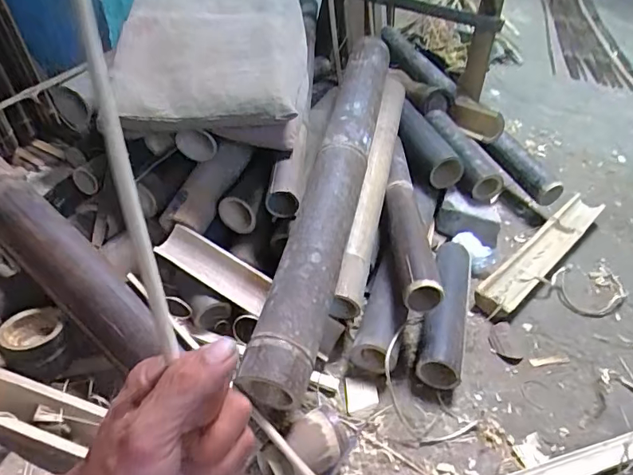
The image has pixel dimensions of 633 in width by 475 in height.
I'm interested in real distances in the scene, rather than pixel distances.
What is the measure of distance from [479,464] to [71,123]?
85.4 cm

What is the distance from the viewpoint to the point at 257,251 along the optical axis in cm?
75.3

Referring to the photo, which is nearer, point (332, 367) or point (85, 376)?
point (85, 376)

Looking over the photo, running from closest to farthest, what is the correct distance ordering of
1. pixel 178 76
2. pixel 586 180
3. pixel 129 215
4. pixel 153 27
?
pixel 129 215 < pixel 178 76 < pixel 153 27 < pixel 586 180

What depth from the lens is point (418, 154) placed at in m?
0.930

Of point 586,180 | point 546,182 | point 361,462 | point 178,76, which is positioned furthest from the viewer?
point 586,180

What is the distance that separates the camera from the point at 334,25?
1278 millimetres

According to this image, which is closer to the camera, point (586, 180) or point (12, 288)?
point (12, 288)

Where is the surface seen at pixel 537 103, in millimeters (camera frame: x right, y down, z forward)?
(651, -395, 1417)

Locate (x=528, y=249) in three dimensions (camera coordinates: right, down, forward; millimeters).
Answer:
(397, 23, 900)

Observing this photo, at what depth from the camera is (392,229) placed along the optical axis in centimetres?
77.9

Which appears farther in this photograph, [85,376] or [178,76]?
[178,76]

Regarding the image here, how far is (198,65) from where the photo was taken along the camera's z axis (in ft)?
2.463

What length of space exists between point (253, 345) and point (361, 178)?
12.82 inches

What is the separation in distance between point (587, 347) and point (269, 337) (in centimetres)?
53.3

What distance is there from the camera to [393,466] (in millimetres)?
596

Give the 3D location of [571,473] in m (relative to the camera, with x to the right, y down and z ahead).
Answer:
(0.317, 0.293, 0.599)

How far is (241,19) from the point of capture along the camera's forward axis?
0.830 metres

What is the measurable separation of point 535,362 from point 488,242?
23.1 cm

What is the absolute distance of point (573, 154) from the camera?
4.012 ft

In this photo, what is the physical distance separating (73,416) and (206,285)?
0.238m

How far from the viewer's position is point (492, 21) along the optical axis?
1050 millimetres

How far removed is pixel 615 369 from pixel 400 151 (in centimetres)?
50.7
